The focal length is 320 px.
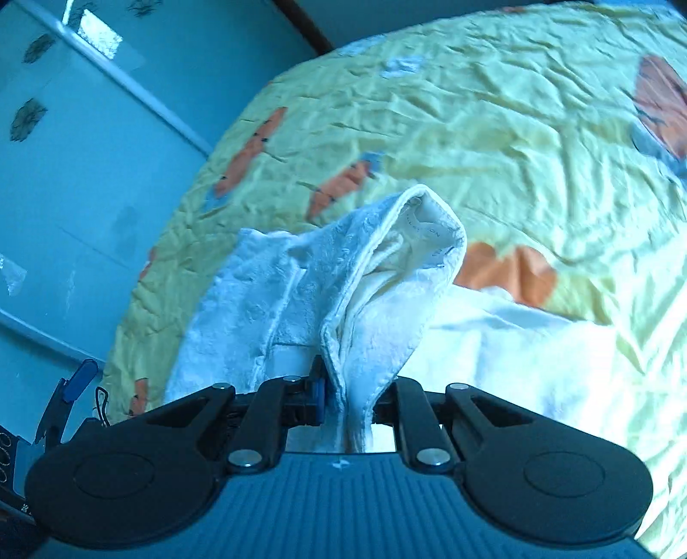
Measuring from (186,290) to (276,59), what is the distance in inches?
45.87

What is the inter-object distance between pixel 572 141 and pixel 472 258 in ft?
0.46

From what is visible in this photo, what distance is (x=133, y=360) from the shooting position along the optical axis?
0.42 meters

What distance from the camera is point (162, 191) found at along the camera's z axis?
0.83m

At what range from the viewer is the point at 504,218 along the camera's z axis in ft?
0.66

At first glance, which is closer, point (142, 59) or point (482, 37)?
point (482, 37)

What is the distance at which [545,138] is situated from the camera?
20.3 centimetres

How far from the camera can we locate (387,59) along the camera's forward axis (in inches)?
15.98

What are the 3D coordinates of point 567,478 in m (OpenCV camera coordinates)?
(0.041, 0.034, 0.040)

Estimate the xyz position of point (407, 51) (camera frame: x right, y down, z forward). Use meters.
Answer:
(0.101, -0.369, 0.390)

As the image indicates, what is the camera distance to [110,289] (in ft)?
2.46

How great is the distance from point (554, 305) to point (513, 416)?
12.3 cm

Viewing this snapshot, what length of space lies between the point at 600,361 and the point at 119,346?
636 millimetres

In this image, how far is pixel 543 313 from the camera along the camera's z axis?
15.9 cm

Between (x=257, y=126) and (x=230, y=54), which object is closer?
(x=257, y=126)

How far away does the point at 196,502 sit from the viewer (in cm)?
3.9

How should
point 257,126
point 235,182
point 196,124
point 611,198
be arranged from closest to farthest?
point 611,198 < point 235,182 < point 257,126 < point 196,124
